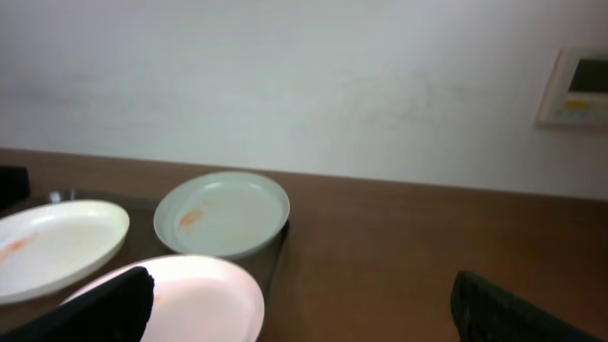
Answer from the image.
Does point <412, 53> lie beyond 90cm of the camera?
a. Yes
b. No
b. No
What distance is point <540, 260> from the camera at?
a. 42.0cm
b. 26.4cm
a. 42.0cm
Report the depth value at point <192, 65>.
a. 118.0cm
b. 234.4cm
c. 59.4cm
c. 59.4cm
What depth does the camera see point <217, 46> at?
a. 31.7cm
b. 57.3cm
b. 57.3cm
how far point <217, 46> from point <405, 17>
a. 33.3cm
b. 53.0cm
a. 33.3cm
